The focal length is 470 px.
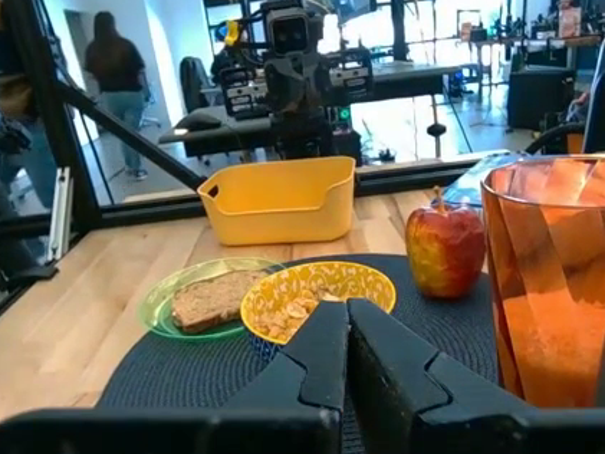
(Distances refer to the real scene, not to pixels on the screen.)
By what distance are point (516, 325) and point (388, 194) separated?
1.642 ft

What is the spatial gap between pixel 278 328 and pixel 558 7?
552.5cm

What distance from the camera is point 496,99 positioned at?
16.439 ft

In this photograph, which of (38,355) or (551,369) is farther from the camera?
(38,355)

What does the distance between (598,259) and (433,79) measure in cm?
106.2

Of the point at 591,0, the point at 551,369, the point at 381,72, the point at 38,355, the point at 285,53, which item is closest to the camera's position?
the point at 551,369

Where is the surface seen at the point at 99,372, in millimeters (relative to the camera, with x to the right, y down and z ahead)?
(-173, 125, 395)

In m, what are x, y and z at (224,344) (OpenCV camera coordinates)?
(-0.068, 0.103, 0.408)

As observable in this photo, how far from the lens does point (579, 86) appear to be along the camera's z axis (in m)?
4.569

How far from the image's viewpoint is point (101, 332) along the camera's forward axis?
45.8 cm

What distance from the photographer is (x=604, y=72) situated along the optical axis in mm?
1441

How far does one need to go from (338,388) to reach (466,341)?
34.0 centimetres

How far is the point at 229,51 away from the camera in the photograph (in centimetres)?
59.4

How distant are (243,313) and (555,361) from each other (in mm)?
206

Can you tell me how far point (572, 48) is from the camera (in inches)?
183.49

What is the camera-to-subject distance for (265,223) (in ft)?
1.946

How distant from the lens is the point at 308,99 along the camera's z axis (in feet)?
1.755

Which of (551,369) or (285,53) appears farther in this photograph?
(285,53)

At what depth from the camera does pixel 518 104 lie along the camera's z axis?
4.628 meters

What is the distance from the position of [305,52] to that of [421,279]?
315 mm

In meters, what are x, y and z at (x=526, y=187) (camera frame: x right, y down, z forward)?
(0.130, -0.023, 0.268)

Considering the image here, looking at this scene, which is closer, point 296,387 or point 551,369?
point 296,387

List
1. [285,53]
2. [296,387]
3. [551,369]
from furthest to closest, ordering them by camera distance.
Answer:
[285,53], [551,369], [296,387]
